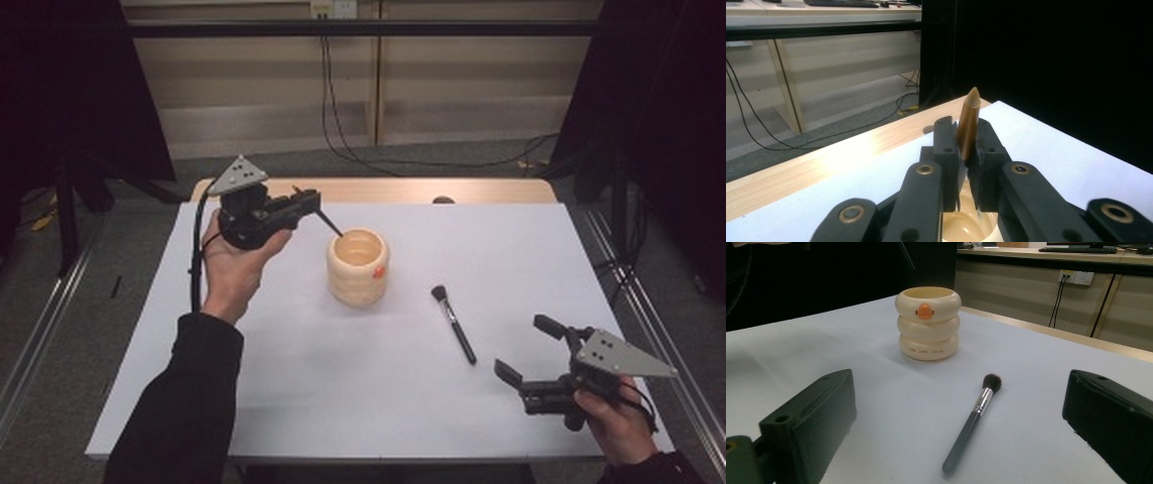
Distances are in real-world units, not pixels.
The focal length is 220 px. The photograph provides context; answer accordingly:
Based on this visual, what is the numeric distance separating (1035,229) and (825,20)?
4.060 ft

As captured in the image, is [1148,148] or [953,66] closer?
[1148,148]

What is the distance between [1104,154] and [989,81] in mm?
874

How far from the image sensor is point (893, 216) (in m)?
0.052

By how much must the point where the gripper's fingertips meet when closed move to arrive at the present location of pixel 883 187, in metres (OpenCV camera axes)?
(-0.099, 0.097, 0.233)

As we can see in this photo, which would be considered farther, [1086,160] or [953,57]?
[953,57]

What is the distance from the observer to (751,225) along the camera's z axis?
0.889 feet

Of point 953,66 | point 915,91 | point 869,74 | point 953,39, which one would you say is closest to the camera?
point 953,39

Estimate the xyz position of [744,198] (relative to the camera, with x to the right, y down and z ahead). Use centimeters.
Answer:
(-29.0, 11.4, 32.2)

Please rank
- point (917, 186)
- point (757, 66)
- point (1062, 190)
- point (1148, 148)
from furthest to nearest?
point (757, 66), point (1148, 148), point (1062, 190), point (917, 186)

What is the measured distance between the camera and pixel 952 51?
4.772 ft

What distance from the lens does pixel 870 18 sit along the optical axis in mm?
1211

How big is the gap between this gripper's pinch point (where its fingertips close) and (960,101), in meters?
0.563

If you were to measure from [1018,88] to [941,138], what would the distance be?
3.789 ft

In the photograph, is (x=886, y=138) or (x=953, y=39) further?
(x=953, y=39)

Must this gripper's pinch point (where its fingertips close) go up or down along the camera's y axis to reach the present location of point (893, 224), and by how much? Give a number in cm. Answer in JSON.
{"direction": "down", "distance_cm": 1.6}

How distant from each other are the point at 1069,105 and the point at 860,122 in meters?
1.376

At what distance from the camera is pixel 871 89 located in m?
1.949

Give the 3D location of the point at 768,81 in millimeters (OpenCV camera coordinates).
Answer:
(-921, -216, 1167)

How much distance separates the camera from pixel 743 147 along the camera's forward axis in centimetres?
126.6

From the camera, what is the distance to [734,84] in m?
1.063

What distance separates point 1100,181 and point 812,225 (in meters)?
0.492

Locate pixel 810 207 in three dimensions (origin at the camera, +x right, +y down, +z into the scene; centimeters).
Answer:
(-17.9, 11.9, 30.2)

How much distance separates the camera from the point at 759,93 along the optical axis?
115.9 cm

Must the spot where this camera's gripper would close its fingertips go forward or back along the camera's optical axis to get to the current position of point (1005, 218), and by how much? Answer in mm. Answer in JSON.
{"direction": "back", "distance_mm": 38}

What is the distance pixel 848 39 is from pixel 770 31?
655 mm

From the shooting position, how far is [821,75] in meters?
1.368
